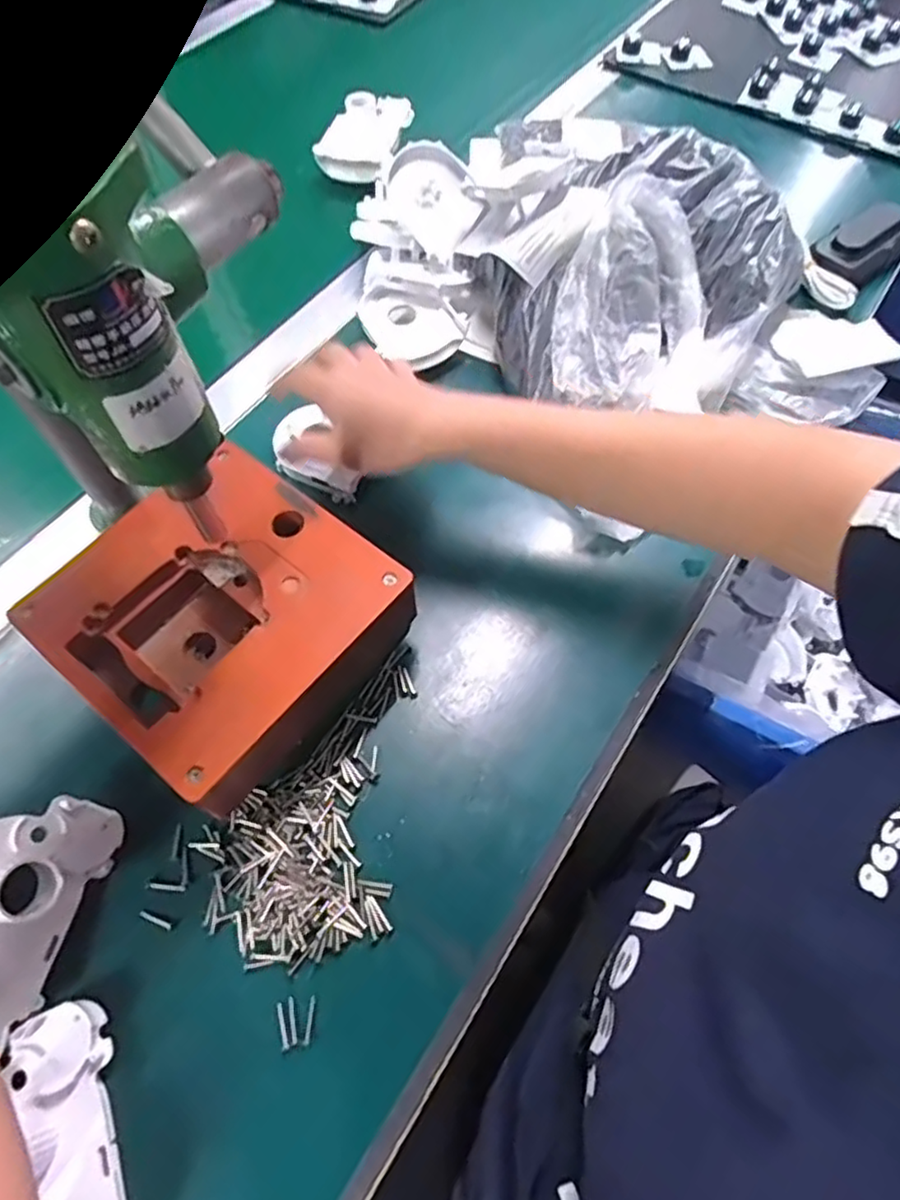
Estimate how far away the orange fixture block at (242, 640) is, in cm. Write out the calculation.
Opposite edges: (113, 728), (332, 514)
Real size ≈ 16.8 cm
Apparent size = √((332 − 113)² + (728 − 514)²) = 306 px
Focal length ≈ 660 px
Distance = focal length × real size ÷ apparent size = 660 × 16.8 ÷ 306 = 36.2 cm
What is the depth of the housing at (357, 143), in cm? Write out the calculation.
Opposite edges: (389, 95), (333, 180)
Real size ≈ 9.5 cm
Apparent size = √((389 − 333)² + (180 − 95)²) = 102 px
Distance = focal length × real size ÷ apparent size = 660 × 9.5 ÷ 102 = 61.5 cm
